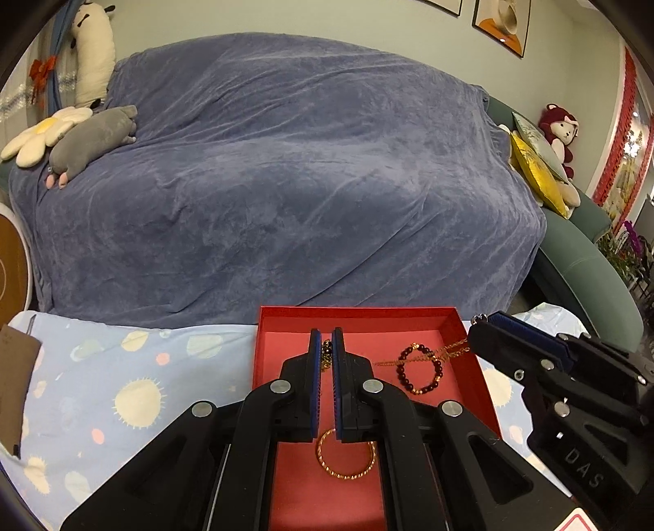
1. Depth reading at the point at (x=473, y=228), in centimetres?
74
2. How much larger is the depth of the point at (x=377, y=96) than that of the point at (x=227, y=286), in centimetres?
15
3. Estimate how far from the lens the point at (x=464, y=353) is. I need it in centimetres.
27
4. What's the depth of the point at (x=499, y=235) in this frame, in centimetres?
77
